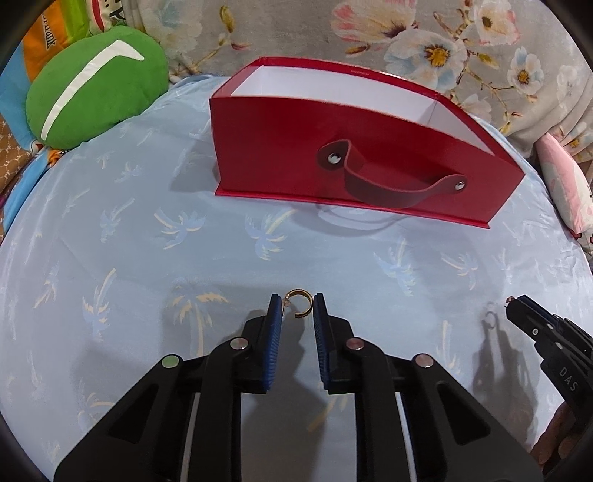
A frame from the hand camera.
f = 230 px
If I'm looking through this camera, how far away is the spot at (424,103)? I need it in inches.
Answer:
Approx. 12.3 in.
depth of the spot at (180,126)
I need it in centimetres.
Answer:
Approx. 27.4 cm.
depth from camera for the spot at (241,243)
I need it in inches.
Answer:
Approx. 6.7 in.
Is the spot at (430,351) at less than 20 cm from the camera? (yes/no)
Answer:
Yes.
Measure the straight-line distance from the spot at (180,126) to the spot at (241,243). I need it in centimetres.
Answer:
Approx. 23.8 cm.
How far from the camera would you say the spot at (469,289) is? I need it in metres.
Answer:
Approx. 0.161 m.
